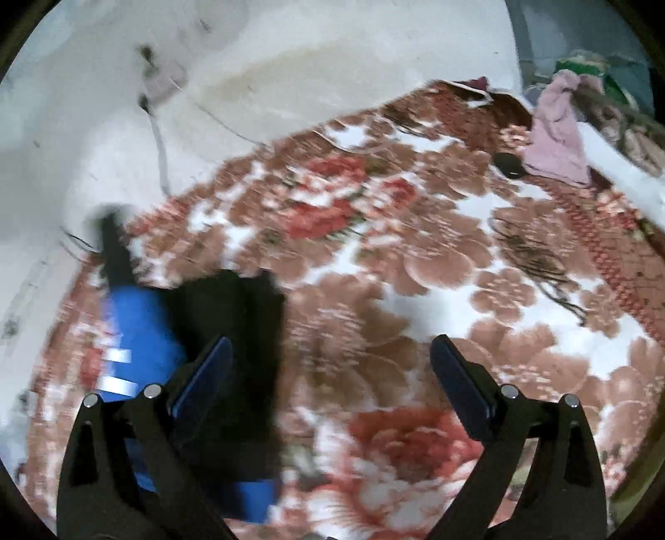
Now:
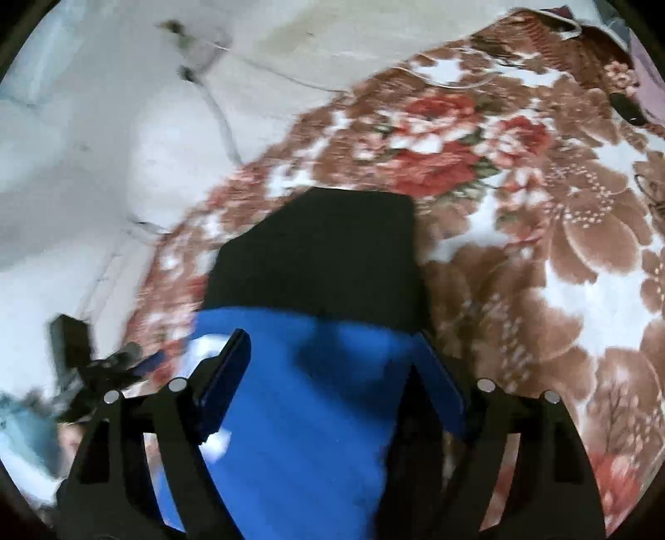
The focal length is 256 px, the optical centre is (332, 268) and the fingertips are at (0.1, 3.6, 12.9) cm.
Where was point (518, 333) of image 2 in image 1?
[357, 328]
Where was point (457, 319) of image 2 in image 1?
[313, 321]
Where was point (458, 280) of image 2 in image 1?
[319, 296]
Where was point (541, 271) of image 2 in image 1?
[380, 289]
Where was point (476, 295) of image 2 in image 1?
[331, 305]
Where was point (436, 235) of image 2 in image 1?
[309, 266]
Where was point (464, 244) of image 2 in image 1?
[328, 272]
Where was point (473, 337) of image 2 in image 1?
[323, 332]
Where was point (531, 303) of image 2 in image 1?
[369, 310]
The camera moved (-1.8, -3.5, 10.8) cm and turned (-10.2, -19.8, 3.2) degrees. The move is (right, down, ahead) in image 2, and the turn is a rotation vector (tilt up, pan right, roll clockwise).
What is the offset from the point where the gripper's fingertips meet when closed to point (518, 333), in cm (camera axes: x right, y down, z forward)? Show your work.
In image 1: (357, 328)
Lens distortion: too large to triangulate
Depth by eye ≈ 15.2 cm
Right of the camera ≈ 14.2 cm
Down from the camera ≈ 4.9 cm
Offset = (right, down, depth) - fingertips = (14.2, 4.9, 15.2) - (0.1, 3.6, 12.9) = (14.1, 1.3, 2.3) cm
Would the fingertips close on that exact spot? no
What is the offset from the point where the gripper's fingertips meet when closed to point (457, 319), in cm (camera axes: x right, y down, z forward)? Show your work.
In image 1: (313, 321)
Lens distortion: too large to triangulate
Depth by eye ≈ 19.1 cm
Right of the camera ≈ 10.4 cm
Down from the camera ≈ 4.2 cm
Offset = (right, down, depth) - fingertips = (10.4, 4.2, 19.1) - (0.1, 3.6, 12.9) = (10.3, 0.6, 6.2) cm
Would the fingertips close on that exact spot? no
